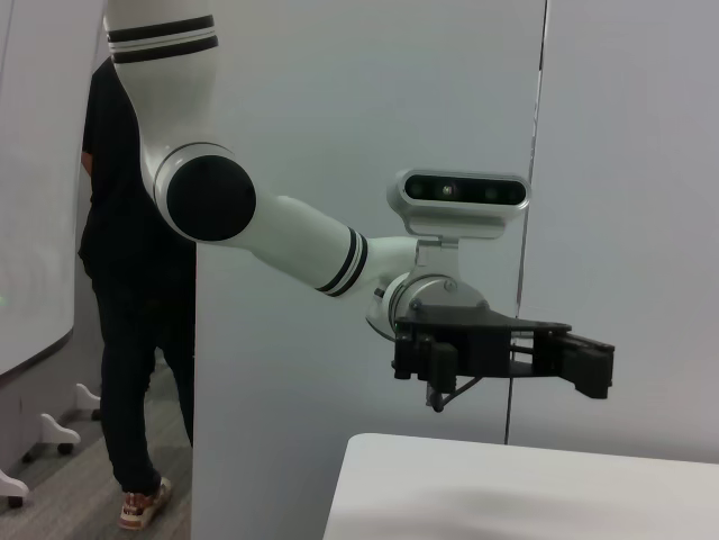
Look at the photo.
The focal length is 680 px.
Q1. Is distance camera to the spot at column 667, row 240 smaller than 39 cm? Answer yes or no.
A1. No

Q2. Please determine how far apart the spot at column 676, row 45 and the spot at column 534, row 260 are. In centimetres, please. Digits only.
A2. 26.8

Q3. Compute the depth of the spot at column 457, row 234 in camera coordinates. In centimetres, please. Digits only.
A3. 51.2

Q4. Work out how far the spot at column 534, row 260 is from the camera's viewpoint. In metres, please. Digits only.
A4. 0.780

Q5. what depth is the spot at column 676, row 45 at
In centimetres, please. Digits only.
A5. 72.2

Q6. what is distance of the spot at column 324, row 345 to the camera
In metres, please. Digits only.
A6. 0.834

